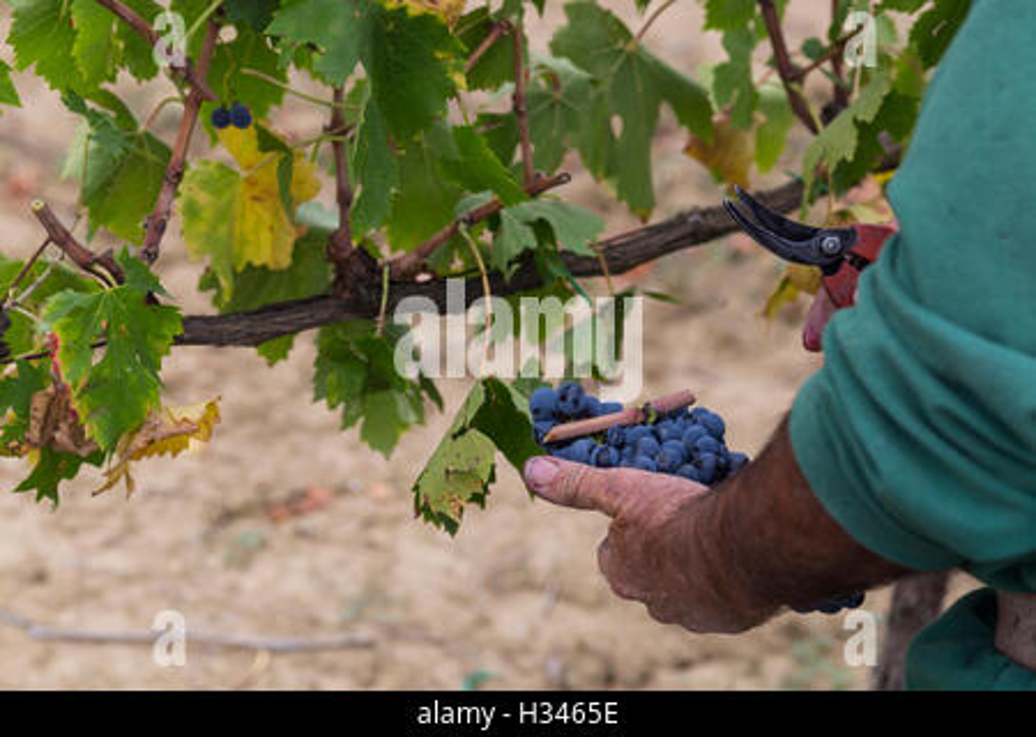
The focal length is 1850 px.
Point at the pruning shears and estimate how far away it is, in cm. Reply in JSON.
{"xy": [813, 245], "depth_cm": 96.4}
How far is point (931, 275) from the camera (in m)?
0.823
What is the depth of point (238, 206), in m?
1.297
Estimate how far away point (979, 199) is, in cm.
81.3
